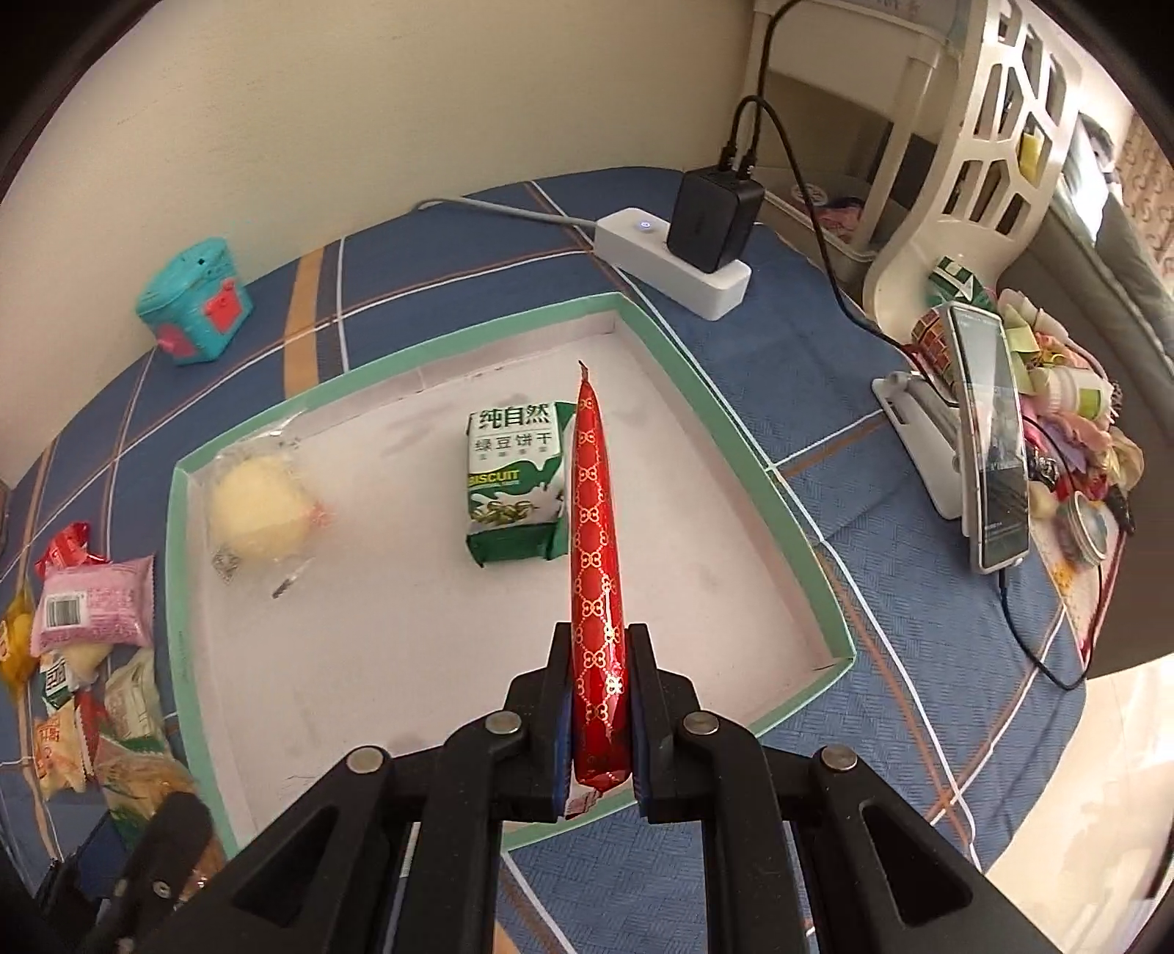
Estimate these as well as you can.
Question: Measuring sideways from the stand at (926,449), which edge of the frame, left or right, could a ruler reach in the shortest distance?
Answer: right

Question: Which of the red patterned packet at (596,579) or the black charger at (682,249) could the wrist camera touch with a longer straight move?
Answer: the black charger

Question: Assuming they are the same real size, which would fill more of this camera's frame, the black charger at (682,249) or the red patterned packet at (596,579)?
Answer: the red patterned packet

